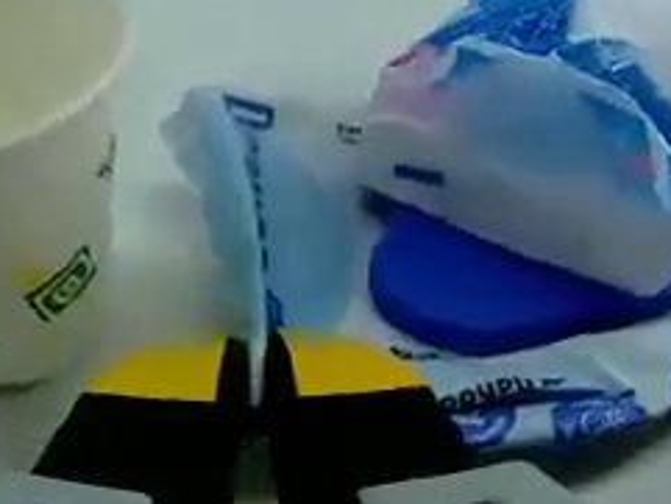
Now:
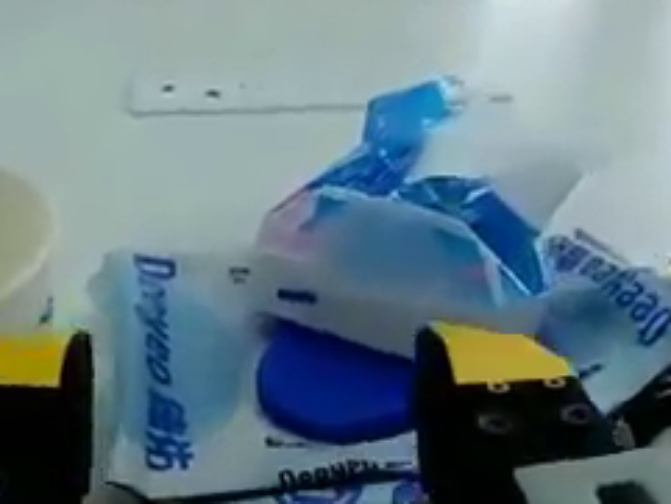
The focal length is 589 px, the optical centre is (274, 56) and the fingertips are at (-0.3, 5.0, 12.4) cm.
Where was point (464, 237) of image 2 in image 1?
[633, 116]
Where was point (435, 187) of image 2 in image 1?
[600, 52]
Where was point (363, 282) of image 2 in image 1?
[501, 164]
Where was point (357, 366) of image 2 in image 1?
[492, 265]
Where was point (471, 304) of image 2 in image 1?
[629, 203]
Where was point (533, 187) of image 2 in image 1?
out of view
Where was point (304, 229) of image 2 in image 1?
[436, 89]
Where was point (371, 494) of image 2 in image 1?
[527, 419]
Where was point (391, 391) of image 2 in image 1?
[533, 300]
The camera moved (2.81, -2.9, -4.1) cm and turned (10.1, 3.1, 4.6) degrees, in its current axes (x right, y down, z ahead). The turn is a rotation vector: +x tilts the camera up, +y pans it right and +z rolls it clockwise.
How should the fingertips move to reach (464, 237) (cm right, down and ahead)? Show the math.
Same point in image 1: (633, 116)
Lens distortion: too large to triangulate
Estimated depth ≈ 17.1 cm
Right of the camera ≈ 5.9 cm
Down from the camera ≈ 5.7 cm
From the fingertips = (right, down, depth) − fingertips = (5.9, 5.7, 17.1) − (-0.3, 5.0, 12.4) = (6.2, 0.7, 4.7) cm
Would the fingertips close on that exact spot? no
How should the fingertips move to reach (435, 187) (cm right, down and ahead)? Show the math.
Same point in image 1: (600, 52)
Lens distortion: too large to triangulate
Estimated depth ≈ 18.9 cm
Right of the camera ≈ 5.4 cm
Down from the camera ≈ 4.4 cm
From the fingertips = (right, down, depth) − fingertips = (5.4, 4.4, 18.9) − (-0.3, 5.0, 12.4) = (5.7, -0.6, 6.5) cm
Would the fingertips close on that exact spot? no
